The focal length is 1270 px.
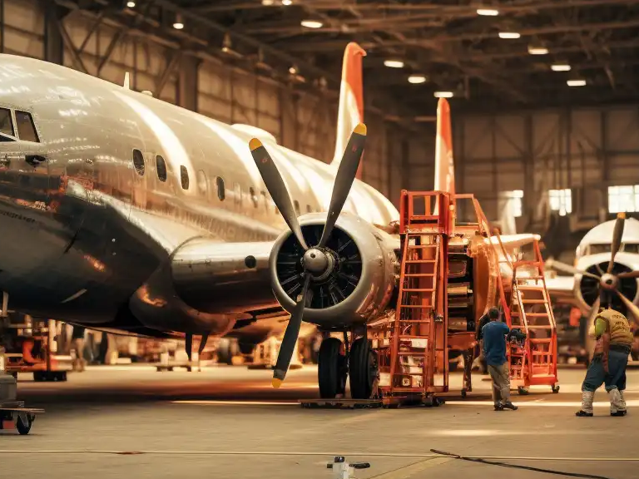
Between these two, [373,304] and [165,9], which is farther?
[165,9]

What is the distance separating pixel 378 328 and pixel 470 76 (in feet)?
138

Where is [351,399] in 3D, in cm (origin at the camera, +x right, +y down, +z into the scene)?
(48, 240, 1897)

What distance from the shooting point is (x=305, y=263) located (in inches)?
698

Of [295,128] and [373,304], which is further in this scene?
[295,128]

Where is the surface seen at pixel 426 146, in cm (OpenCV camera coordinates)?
(576, -500, 6818)

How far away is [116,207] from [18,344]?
45.9ft

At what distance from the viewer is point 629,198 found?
204 feet

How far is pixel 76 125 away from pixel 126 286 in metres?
2.72

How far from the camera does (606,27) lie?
156ft

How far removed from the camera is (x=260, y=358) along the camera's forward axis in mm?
39410

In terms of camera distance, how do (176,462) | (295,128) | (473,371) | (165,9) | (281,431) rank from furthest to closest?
1. (295,128)
2. (165,9)
3. (473,371)
4. (281,431)
5. (176,462)

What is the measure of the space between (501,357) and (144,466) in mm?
8514

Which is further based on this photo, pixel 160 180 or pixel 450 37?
pixel 450 37

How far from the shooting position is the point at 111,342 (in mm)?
42038

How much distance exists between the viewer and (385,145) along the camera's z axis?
66120mm

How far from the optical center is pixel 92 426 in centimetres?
1535

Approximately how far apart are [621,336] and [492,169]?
48.3 m

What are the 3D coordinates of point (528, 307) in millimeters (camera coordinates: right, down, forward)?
(6675, 2163, 40372)

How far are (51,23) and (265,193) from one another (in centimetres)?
1919

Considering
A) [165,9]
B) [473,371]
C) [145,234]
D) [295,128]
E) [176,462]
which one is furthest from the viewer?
[295,128]

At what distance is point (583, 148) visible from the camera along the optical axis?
63551mm

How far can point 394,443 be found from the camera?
1313cm
